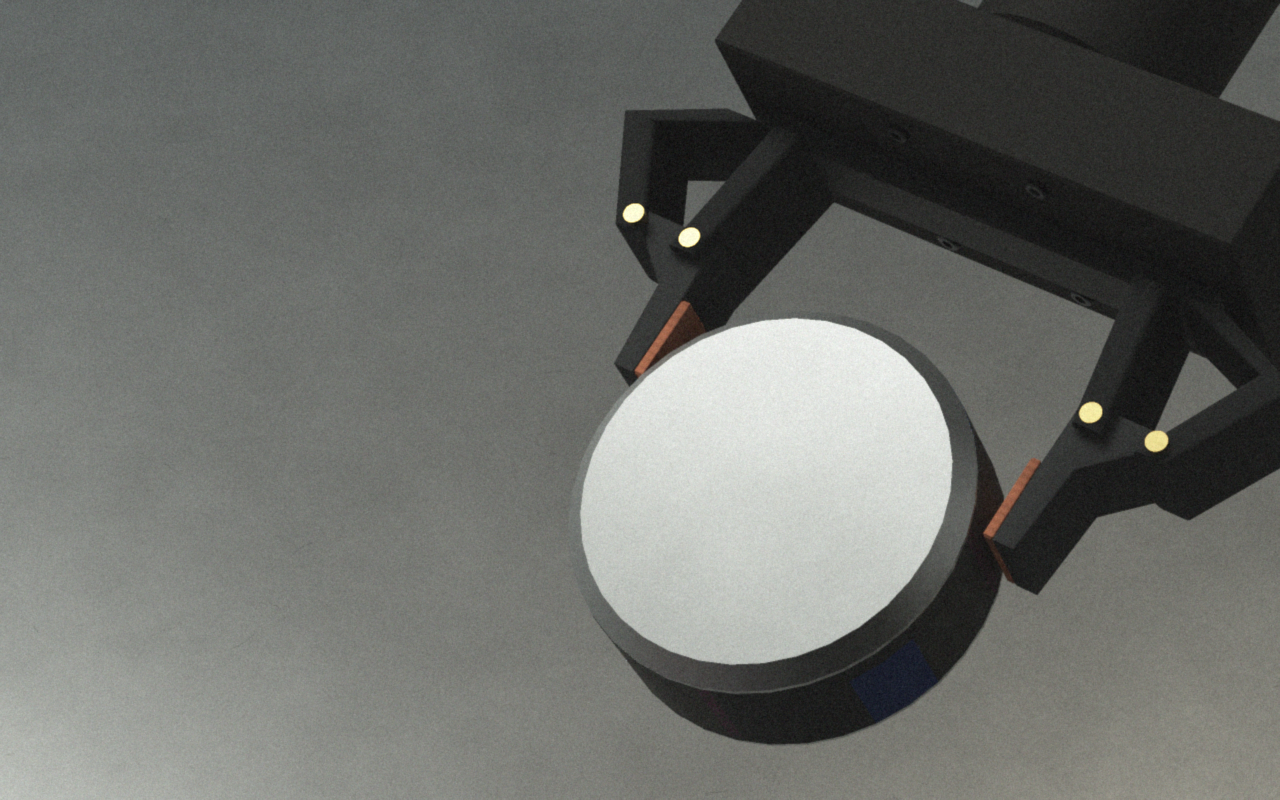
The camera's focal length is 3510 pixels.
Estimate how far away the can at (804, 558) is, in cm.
72.5
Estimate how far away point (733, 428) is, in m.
0.706
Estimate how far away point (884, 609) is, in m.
0.676
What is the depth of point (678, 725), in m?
1.066
